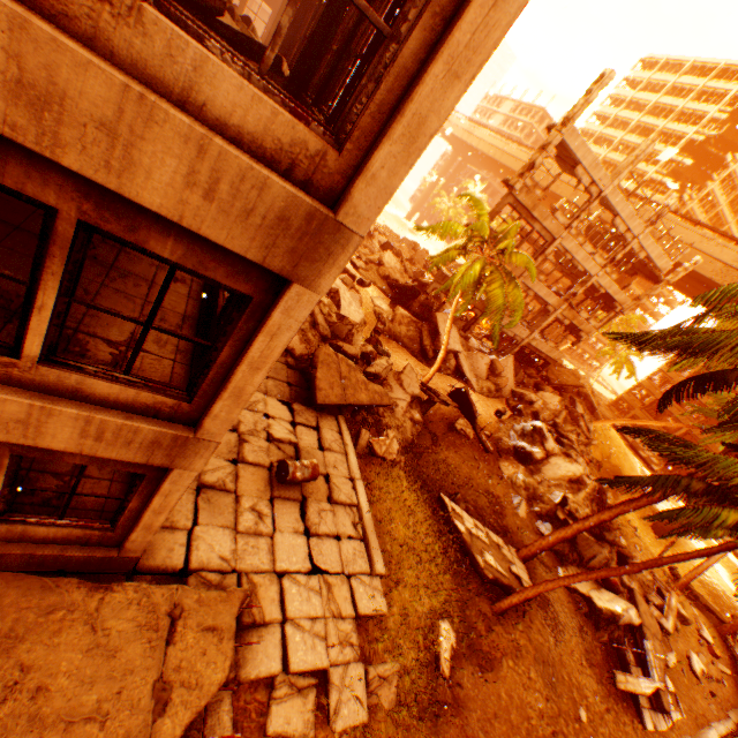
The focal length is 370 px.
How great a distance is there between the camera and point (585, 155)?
1920 centimetres

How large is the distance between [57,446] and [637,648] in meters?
19.3

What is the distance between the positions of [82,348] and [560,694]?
1481cm

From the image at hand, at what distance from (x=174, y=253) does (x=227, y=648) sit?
229 inches

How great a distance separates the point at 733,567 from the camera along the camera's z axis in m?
34.2

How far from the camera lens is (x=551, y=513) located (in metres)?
17.0

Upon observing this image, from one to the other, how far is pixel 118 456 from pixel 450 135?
271 ft

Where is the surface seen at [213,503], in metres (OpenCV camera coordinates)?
(-3.20, 2.77, 7.61)

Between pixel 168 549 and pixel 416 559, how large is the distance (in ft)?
20.6

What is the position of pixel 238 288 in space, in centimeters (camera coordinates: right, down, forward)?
(-120, -73, 337)

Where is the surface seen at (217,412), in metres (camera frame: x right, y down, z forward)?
(-1.71, 0.49, 4.17)

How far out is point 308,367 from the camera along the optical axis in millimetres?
13086

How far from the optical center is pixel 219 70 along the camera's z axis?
2.36 meters

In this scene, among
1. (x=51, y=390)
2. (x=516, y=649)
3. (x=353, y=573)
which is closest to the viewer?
(x=51, y=390)

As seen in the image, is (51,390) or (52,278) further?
(51,390)

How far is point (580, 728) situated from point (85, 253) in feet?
51.8

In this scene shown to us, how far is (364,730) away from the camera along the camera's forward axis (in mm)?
6574

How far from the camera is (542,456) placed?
65.5 ft

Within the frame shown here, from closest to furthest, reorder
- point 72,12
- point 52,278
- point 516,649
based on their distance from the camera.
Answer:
point 72,12, point 52,278, point 516,649

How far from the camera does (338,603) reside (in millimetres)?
7715

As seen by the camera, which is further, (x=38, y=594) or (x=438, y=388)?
(x=438, y=388)

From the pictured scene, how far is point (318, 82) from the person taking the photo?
20.3 feet
